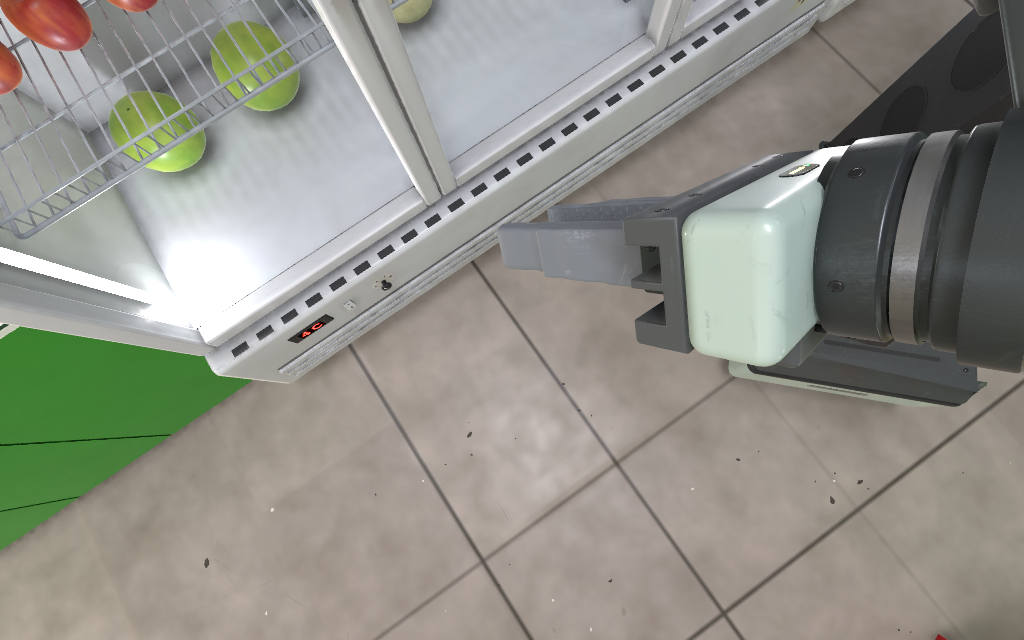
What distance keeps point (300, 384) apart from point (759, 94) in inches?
66.60

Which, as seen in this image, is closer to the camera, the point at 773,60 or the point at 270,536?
the point at 270,536

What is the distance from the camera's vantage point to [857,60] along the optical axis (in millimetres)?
1450

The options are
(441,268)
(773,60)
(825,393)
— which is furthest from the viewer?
(773,60)

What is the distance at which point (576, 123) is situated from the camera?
0.994m

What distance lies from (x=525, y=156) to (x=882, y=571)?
136.9 centimetres

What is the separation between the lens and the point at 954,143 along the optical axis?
0.119 metres

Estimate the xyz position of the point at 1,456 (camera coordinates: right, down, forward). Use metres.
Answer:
(-1.038, 0.278, 0.921)

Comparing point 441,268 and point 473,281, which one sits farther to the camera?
point 473,281

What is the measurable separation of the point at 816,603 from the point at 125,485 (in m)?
1.926

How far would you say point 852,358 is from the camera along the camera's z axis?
1.009 metres

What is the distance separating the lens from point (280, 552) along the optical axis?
4.129 feet

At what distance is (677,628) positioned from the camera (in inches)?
45.76

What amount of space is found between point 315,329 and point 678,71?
100.8cm

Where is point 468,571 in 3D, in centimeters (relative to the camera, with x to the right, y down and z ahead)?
(-11.7, 67.7, 121.9)

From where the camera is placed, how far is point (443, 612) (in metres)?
1.203

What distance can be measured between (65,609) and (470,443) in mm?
1217

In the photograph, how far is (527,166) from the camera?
38.89 inches

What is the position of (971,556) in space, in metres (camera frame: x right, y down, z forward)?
(1.171, 0.603, 1.154)

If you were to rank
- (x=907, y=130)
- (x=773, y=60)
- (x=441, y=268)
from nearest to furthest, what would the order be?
(x=907, y=130)
(x=441, y=268)
(x=773, y=60)

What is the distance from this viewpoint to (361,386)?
133.8 centimetres

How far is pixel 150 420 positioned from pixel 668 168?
5.295ft

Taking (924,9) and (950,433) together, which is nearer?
(950,433)
